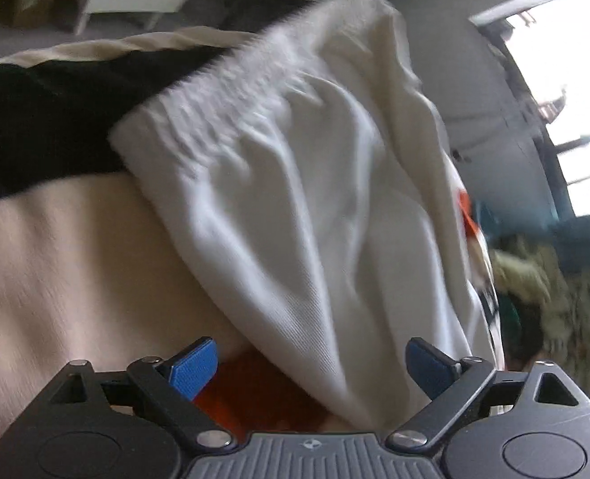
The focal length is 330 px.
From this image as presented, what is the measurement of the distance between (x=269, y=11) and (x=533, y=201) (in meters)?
1.635

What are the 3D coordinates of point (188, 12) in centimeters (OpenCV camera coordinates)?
(-42.7, -90.6, 106.7)

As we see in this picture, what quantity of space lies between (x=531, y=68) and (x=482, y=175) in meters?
0.659

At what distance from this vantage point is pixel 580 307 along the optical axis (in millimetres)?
1141

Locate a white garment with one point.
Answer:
(301, 183)

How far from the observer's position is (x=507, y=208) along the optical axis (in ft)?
4.642

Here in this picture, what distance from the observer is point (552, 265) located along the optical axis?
1.241 metres

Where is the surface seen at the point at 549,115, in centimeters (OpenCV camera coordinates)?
(98.1, -51.1, 97.3)

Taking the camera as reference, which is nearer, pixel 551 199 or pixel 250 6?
pixel 250 6

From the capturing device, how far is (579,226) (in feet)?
3.796

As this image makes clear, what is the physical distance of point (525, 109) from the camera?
3.550 feet

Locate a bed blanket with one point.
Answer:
[63,263]

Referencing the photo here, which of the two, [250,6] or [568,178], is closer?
[250,6]

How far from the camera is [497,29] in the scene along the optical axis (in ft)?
3.962

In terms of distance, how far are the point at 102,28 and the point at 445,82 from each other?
143.9cm

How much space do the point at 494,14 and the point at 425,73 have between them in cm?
50.9

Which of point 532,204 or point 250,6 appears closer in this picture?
point 250,6

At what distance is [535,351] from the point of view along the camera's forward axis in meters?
1.132

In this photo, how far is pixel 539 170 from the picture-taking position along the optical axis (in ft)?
4.224
